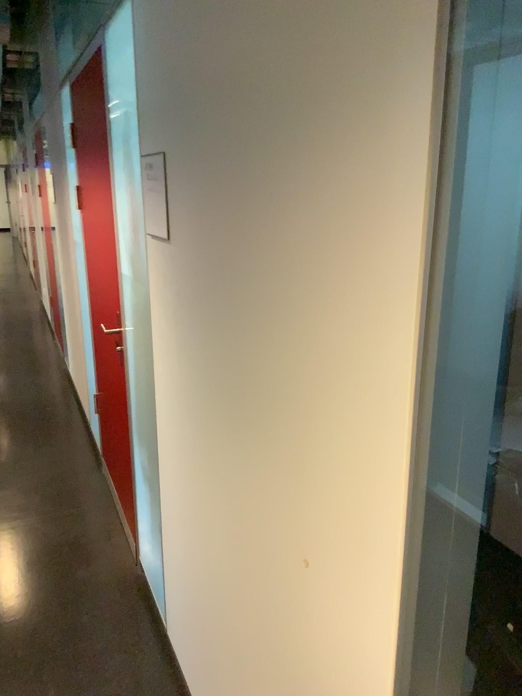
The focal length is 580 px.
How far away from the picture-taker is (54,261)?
4641 millimetres

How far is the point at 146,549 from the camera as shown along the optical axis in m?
2.32

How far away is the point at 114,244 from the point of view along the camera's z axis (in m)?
2.39

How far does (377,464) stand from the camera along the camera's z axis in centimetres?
69

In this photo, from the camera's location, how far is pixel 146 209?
66.8 inches

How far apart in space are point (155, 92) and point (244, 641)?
4.46 feet

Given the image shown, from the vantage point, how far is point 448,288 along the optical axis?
571 millimetres

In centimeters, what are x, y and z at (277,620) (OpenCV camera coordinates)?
(3, 51, 106)

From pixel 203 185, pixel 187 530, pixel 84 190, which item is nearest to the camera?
pixel 203 185

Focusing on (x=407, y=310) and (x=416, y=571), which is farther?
(x=416, y=571)

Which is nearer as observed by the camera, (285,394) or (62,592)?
(285,394)

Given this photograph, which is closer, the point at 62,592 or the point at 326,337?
the point at 326,337

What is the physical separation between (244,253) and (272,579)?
60 cm

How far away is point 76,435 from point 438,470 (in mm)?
3580

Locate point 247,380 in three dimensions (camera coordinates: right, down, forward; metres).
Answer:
(-0.02, 0.07, 1.06)

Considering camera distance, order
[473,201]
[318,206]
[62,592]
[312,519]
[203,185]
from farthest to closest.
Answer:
[62,592] > [203,185] > [312,519] > [318,206] > [473,201]

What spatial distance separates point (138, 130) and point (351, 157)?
1.19 meters

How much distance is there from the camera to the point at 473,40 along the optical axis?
1.71 ft

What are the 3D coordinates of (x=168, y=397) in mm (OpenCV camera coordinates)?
(-264, 163, 1664)

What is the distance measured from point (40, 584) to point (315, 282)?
221 cm

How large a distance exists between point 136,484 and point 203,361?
1.20m

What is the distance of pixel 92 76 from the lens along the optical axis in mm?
2400

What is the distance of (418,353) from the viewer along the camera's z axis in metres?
0.60
